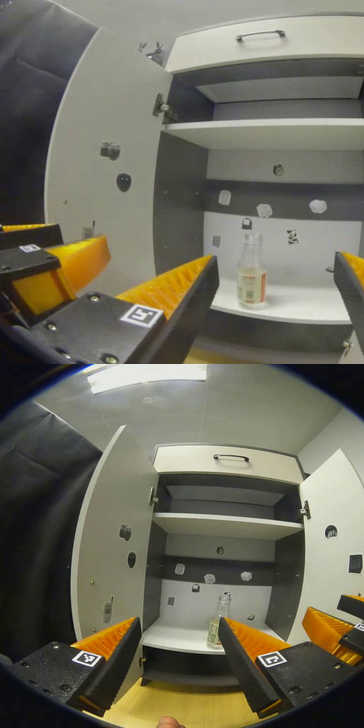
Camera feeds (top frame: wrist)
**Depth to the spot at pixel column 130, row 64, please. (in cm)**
approx. 38.4 centimetres

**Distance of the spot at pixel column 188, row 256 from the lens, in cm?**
approx. 67.8 centimetres

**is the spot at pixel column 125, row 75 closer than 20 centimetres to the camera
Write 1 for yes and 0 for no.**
0

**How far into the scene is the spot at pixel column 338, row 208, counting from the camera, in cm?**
approx. 55.5 centimetres

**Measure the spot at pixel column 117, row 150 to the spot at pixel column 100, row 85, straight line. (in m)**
approx. 0.131 metres

